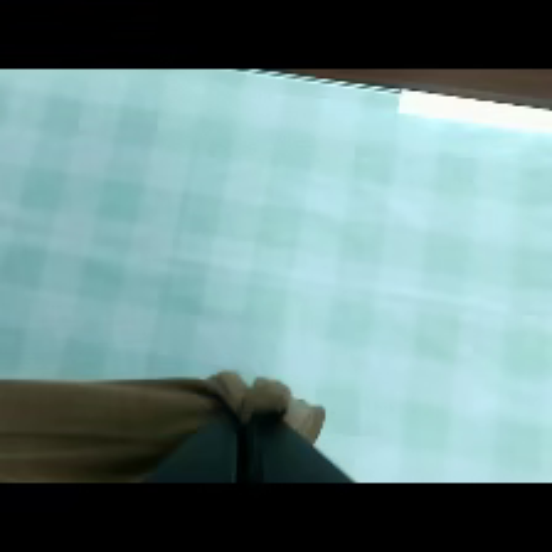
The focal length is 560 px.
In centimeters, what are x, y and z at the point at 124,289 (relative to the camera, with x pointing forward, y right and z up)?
(53.9, -11.0, 1.6)

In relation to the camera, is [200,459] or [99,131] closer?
[200,459]

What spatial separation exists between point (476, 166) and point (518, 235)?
0.08m

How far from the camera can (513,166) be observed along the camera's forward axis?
546 millimetres

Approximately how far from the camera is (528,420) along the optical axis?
503mm

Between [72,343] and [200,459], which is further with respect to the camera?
[72,343]

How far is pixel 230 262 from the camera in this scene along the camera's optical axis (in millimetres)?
541

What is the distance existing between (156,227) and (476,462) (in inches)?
14.29

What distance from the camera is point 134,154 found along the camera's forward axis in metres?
0.57

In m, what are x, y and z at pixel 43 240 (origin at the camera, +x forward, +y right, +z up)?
(0.549, -0.191, 0.065)

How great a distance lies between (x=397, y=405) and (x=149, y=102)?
0.39 metres

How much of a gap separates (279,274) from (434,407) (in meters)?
0.19

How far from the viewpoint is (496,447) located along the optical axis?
499mm

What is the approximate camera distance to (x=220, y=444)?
0.15 metres

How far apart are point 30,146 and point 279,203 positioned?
0.842ft

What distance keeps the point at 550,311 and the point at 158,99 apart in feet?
1.41

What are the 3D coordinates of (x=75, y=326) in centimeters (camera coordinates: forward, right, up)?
(53.2, -15.5, -1.9)

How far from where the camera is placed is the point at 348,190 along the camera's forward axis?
1.808ft

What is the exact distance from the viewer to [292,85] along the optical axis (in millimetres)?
573

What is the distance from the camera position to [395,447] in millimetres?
501

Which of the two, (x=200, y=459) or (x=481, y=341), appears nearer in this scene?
(x=200, y=459)
